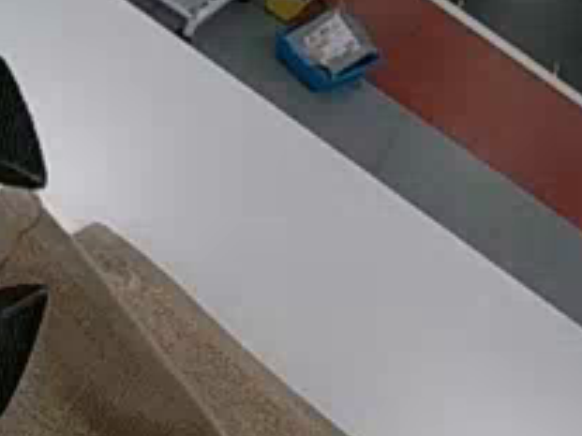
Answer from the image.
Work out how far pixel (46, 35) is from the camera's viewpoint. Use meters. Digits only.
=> 0.332
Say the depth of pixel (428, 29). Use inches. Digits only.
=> 96.8
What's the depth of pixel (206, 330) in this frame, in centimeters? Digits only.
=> 25.3
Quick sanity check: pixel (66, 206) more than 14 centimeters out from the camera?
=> yes
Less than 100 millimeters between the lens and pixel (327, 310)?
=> no
